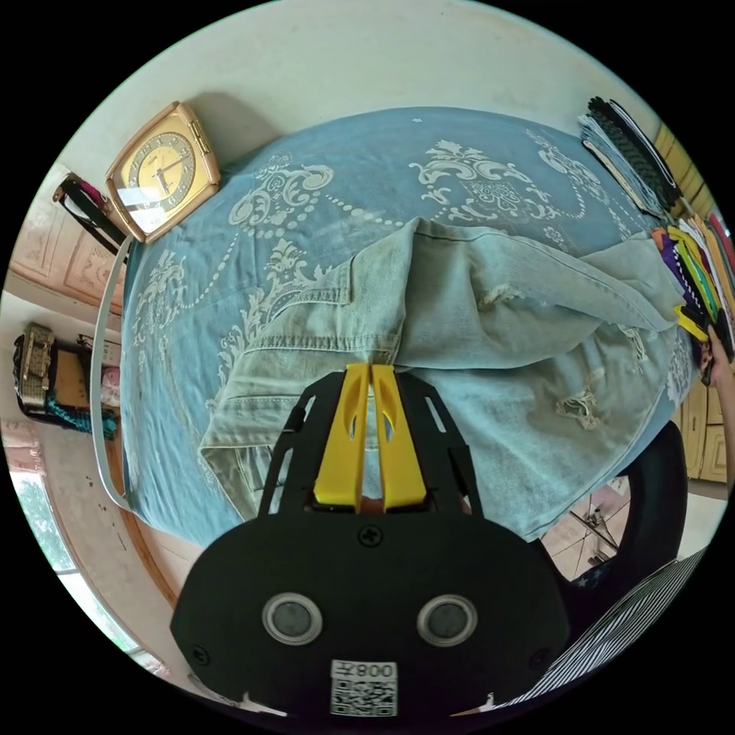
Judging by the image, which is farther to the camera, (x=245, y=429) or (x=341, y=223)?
(x=341, y=223)

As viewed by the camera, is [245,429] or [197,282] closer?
[245,429]

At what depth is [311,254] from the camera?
0.345 meters

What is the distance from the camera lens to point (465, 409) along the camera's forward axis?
244 mm

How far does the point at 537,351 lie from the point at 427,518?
0.264 m

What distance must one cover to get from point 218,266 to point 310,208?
243 millimetres

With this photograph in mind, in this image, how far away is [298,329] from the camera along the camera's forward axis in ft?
0.772

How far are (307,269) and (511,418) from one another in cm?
38.5

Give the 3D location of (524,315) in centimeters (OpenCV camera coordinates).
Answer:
(19.4, -7.6, 22.7)

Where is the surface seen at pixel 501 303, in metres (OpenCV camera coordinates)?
(0.164, -0.089, 0.232)

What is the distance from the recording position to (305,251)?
0.348 metres

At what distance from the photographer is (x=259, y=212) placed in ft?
1.259

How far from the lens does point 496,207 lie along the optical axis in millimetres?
304

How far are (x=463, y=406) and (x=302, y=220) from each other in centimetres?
44.7

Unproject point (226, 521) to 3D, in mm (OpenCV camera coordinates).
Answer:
(-278, 281, 300)

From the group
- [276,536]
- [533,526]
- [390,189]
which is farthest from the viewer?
[390,189]

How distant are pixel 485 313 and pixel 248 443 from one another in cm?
33.4

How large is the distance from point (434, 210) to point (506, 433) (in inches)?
15.33

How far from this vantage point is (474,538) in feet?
0.148

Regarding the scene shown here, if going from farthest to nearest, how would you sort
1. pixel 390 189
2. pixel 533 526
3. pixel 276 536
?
pixel 390 189, pixel 533 526, pixel 276 536

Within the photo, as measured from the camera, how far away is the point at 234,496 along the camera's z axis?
27.7 cm

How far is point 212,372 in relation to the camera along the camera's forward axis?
34.5 cm
